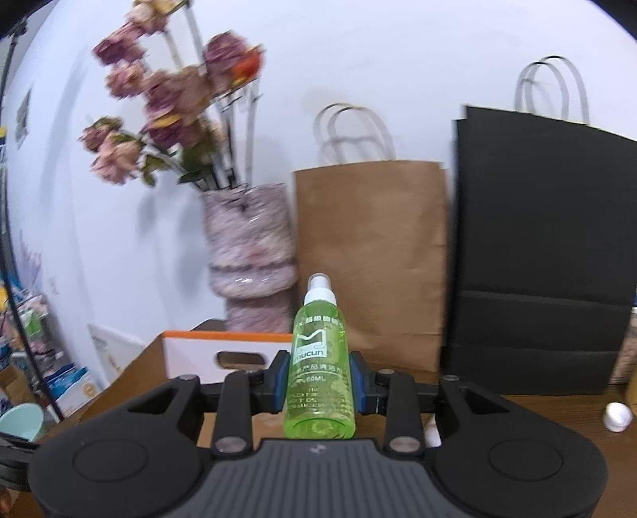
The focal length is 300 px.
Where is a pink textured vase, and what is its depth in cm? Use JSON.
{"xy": [249, 229], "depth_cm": 36.2}
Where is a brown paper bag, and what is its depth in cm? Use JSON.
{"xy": [372, 222], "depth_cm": 35.9}
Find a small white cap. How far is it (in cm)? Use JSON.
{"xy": [319, 286], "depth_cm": 18.9}
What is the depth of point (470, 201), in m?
0.266
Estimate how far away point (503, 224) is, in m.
0.259
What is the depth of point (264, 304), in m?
0.416
